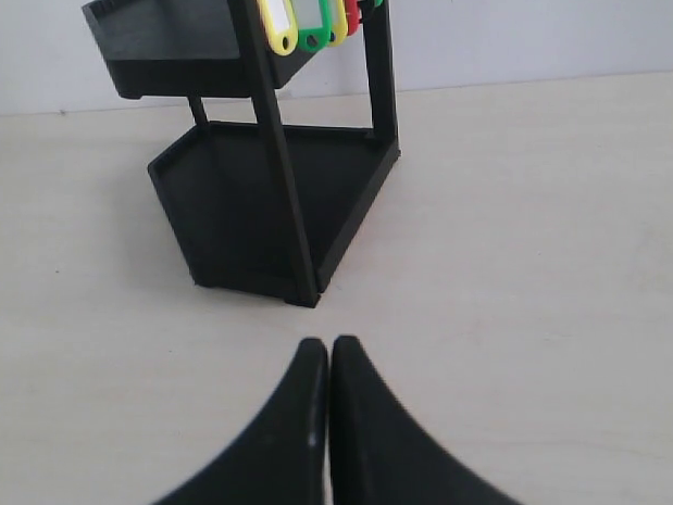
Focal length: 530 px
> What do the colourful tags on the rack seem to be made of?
The colourful tags seem to be made of plastic.
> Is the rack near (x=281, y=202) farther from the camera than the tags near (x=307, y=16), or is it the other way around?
I think the rack.
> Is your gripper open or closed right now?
Closed
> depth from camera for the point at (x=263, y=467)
Roughly 7 cm from the viewpoint.
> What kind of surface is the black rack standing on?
A pale, flat tabletop
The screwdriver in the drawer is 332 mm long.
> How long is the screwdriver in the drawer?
The screwdriver in the drawer is 332 mm long.
